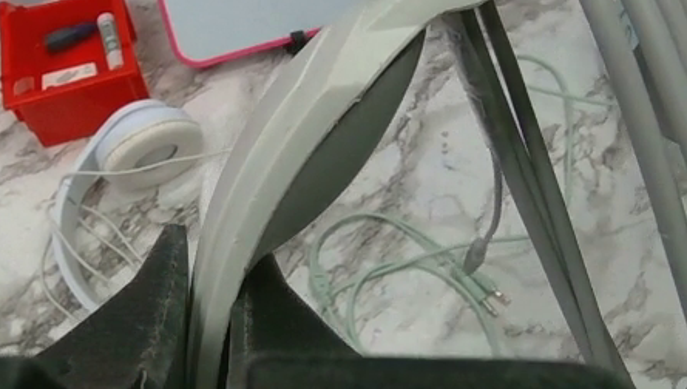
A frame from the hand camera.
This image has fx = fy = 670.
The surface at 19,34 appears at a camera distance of 616 mm.
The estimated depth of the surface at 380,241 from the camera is 565 mm.
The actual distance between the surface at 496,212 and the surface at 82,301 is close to 343 mm.
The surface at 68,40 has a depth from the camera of 665 mm.
